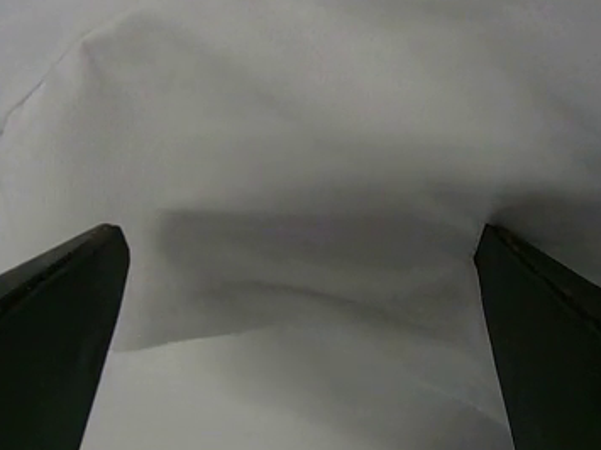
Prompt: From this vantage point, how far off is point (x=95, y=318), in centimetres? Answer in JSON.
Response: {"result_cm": 13.5}

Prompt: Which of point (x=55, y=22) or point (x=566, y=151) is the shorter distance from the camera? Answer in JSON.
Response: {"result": "point (x=566, y=151)"}

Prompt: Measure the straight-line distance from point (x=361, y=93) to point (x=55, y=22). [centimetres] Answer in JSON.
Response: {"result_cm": 9.0}

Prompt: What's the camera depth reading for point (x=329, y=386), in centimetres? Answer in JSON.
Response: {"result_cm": 18.6}

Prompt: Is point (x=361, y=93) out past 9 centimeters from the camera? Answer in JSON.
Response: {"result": true}

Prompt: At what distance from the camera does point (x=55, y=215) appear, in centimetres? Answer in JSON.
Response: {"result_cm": 20.0}

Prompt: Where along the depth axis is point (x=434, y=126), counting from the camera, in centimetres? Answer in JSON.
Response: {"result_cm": 13.8}

